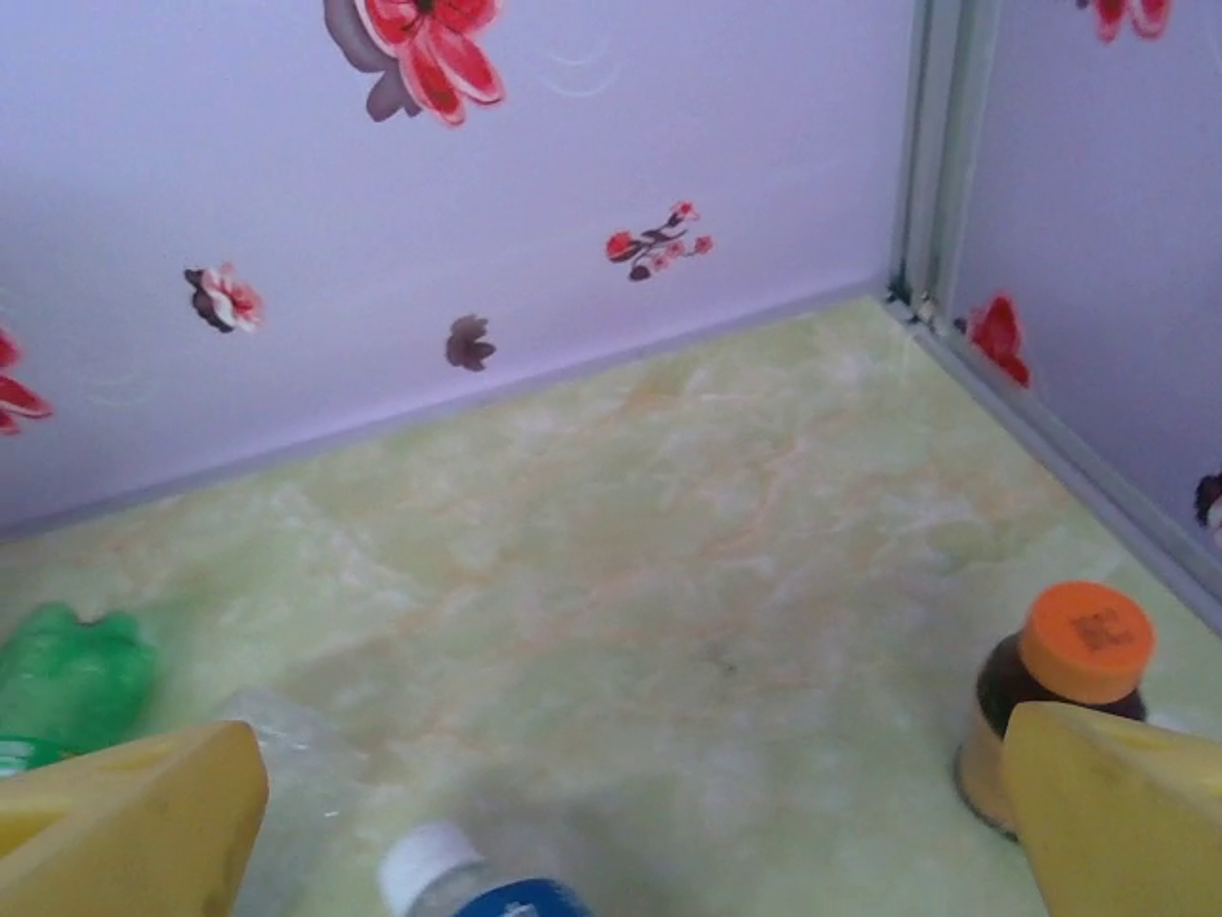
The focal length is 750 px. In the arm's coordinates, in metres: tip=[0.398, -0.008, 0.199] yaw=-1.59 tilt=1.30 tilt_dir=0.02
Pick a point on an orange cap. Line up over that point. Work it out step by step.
Orange cap: at (1089, 640)
Going straight down, the gripper lands: below the picture
Offset right in the picture ≈ 0.108 m
Offset up in the picture ≈ 0.067 m
Picture right, in the arm's axes = (cos(yaw), sin(yaw)) = (cos(-1.59), sin(-1.59)) = (-0.019, -1.000)
Picture up, in the arm's axes = (-sin(yaw), cos(yaw)) = (1.000, -0.019)
Move = offset right × picture right + offset up × picture up = 0.108 × (-0.019, -1.000) + 0.067 × (1.000, -0.019) = (0.065, -0.109) m
Target = tip + move = (0.398, -0.008) + (0.065, -0.109) = (0.463, -0.117) m
Length of the move = √(0.065² + (-0.109)²) = 0.127 m
Lined up before moving (within 0.02 m)? 0.127 ≥ 0.02, so no
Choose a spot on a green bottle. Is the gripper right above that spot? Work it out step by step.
Green bottle: at (67, 677)
Going straight down, the gripper lands: below the picture
Offset right in the picture ≈ -0.258 m
Offset up in the picture ≈ 0.130 m
Picture right, in the arm's axes = (cos(yaw), sin(yaw)) = (cos(-1.59), sin(-1.59)) = (-0.019, -1.000)
Picture up, in the arm's axes = (-sin(yaw), cos(yaw)) = (1.000, -0.019)
Move = offset right × picture right + offset up × picture up = -0.258 × (-0.019, -1.000) + 0.130 × (1.000, -0.019) = (0.135, 0.256) m
Target = tip + move = (0.398, -0.008) + (0.135, 0.256) = (0.533, 0.248) m
Length of the move = √(0.135² + 0.256²) = 0.289 m
Lined up (within 0.02 m)? 0.289 ≥ 0.02, so no
